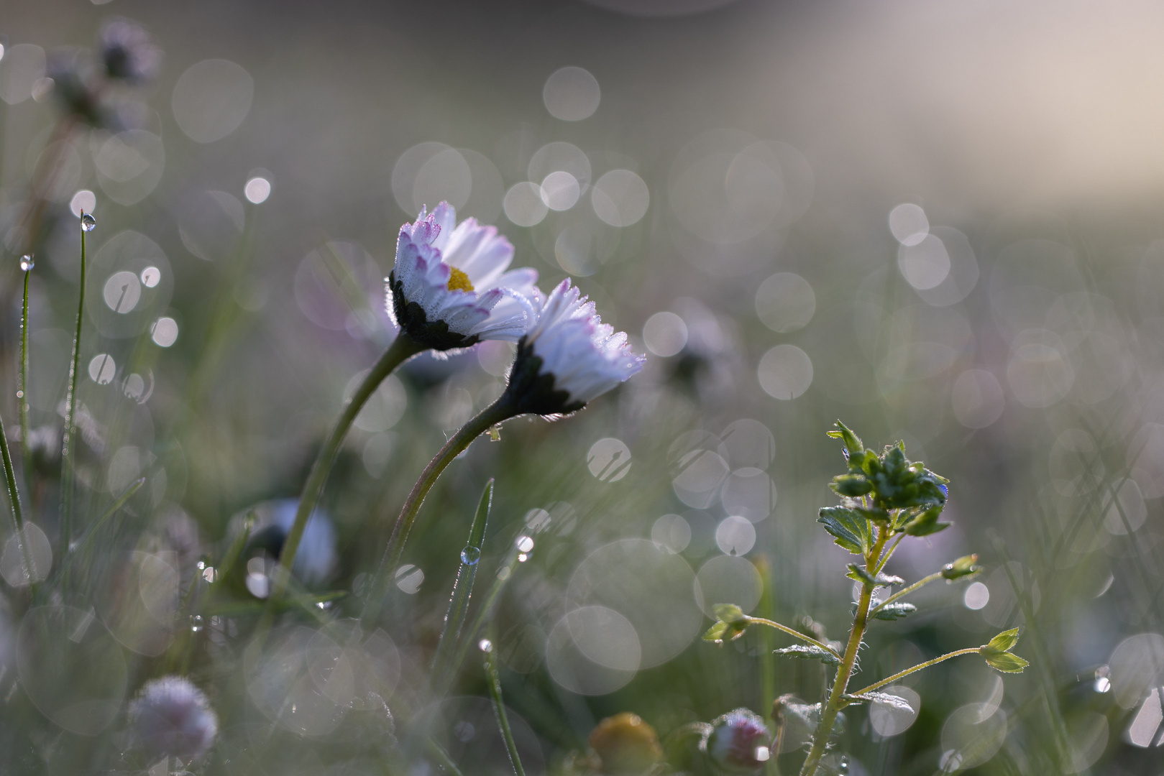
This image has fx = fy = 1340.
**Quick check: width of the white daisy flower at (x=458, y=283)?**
0.7 in.

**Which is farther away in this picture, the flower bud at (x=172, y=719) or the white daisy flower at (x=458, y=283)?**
The white daisy flower.

